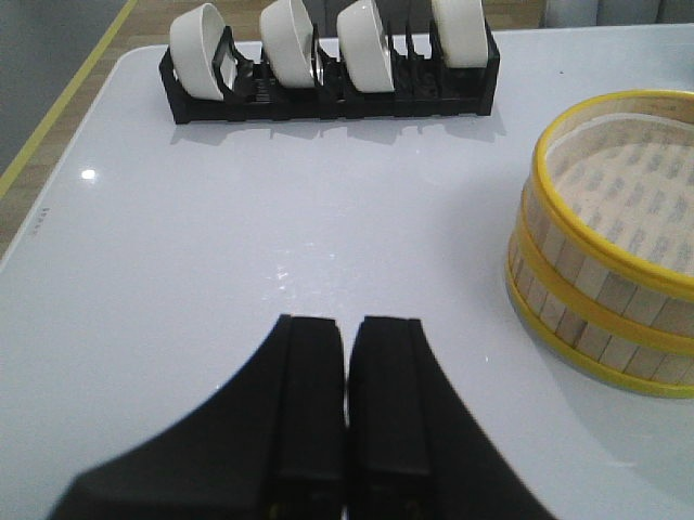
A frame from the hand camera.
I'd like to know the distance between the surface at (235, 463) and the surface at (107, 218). Around 55.0 centimeters.
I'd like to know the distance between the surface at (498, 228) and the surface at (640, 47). Around 44.7 centimeters.
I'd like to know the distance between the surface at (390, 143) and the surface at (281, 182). Around 14.3 centimeters.
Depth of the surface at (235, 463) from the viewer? I'd estimate 6.9 centimeters.
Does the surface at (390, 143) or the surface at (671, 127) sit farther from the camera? It's the surface at (390, 143).
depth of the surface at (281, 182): 59.3 centimeters, roughly.
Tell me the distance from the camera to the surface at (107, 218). About 56.3 centimeters from the camera.
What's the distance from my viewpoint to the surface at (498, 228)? Its depth is about 53.2 centimeters.
